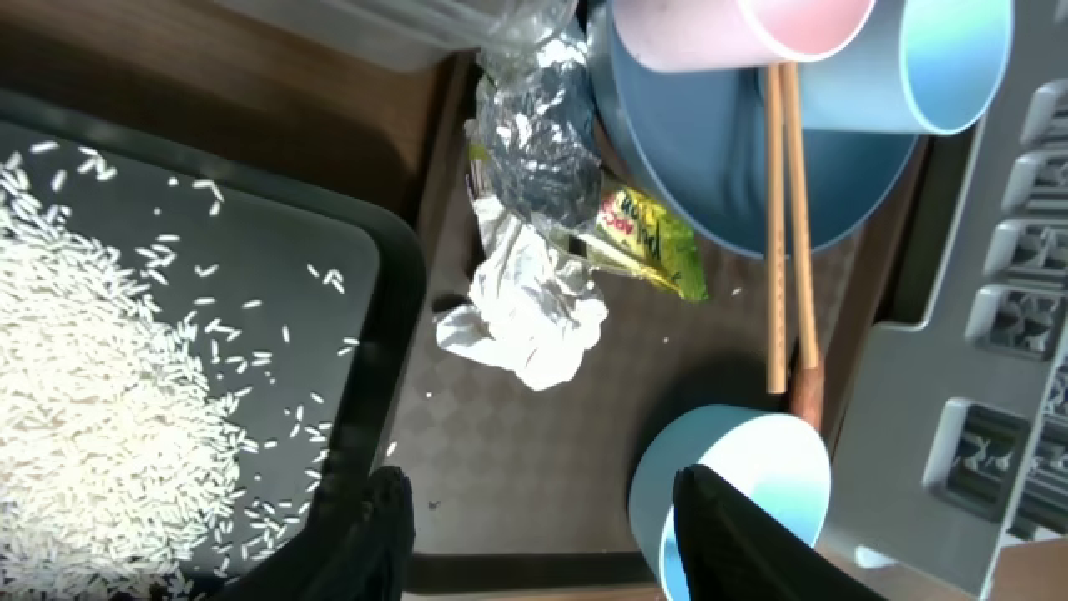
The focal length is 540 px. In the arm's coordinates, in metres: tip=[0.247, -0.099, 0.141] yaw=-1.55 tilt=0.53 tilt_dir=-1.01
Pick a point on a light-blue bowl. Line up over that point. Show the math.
Light-blue bowl: at (713, 436)
Spot straight below the gripper: (379, 325)
Gap right in the picture ≈ 0.151 m
Gap up in the picture ≈ -0.064 m
Picture right, in the arm's axes = (cos(yaw), sin(yaw)) = (cos(-1.55), sin(-1.55)) = (0.021, -1.000)
Picture up, in the arm's axes = (-sin(yaw), cos(yaw)) = (1.000, 0.021)
Move = gap right · picture right + gap up · picture up = 0.151 · (0.021, -1.000) + (-0.064) · (1.000, 0.021) = (-0.061, -0.152) m
New position = tip + move = (0.247, -0.099) + (-0.061, -0.152) = (0.186, -0.251) m
Distance to move = √((-0.061)² + (-0.152)²) = 0.164 m
Lined up before moving (within 0.02 m)? 0.164 ≥ 0.02, so no
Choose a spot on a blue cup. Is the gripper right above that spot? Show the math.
Blue cup: at (885, 94)
Spot straight below the gripper: (379, 325)
Gap right in the picture ≈ 0.194 m
Gap up in the picture ≈ 0.094 m
Picture right, in the arm's axes = (cos(yaw), sin(yaw)) = (cos(-1.55), sin(-1.55)) = (0.021, -1.000)
Picture up, in the arm's axes = (-sin(yaw), cos(yaw)) = (1.000, 0.021)
Move = gap right · picture right + gap up · picture up = 0.194 · (0.021, -1.000) + 0.094 · (1.000, 0.021) = (0.098, -0.192) m
New position = tip + move = (0.247, -0.099) + (0.098, -0.192) = (0.345, -0.291) m
Distance to move = √(0.098² + (-0.192)²) = 0.216 m
Lined up (within 0.02 m)? 0.216 ≥ 0.02, so no
